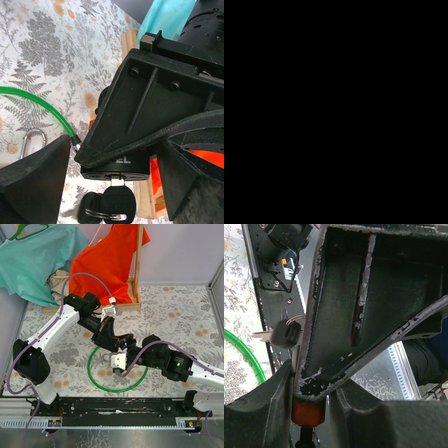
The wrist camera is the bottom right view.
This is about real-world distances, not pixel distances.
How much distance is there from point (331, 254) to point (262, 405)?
0.073 metres

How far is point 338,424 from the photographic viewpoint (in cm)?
7.5

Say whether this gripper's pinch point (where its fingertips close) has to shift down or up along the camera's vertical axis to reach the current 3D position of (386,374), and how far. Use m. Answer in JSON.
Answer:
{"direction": "down", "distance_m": 0.108}

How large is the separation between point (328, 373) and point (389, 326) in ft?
0.114

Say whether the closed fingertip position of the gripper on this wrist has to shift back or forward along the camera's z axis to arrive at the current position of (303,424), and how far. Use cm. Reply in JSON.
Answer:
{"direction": "back", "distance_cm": 4.9}

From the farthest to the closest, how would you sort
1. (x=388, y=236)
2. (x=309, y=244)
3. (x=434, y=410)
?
(x=309, y=244)
(x=388, y=236)
(x=434, y=410)

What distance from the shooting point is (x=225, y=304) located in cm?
37.8

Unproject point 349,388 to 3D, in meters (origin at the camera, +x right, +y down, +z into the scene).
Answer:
(0.006, 0.024, 0.092)

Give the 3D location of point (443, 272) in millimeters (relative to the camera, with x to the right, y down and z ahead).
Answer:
(49, -29, 97)

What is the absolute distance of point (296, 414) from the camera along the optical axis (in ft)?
0.325

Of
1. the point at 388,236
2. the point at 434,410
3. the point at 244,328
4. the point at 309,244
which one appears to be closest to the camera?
the point at 434,410

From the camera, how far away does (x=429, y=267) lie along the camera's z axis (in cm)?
9.8

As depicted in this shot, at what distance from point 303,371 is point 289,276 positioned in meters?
0.480

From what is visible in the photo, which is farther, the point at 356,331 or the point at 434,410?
the point at 356,331

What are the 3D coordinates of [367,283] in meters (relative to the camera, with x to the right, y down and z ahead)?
(0.014, -0.024, 0.093)

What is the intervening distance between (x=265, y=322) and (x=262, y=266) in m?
0.139

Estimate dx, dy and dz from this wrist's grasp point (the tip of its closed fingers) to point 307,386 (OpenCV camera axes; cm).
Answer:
(0.5, 0.3, -5.7)

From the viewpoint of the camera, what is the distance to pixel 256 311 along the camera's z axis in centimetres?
42.4

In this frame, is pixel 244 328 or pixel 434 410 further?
pixel 244 328

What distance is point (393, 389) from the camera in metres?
0.685

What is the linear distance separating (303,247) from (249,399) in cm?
43.1

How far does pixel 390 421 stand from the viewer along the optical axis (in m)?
0.035

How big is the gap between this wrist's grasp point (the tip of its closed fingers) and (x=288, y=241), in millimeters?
348

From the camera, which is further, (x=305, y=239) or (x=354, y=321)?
(x=305, y=239)

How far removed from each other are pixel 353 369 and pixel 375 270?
0.156ft

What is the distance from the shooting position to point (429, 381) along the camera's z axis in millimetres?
957

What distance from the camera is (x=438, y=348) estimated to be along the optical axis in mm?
985
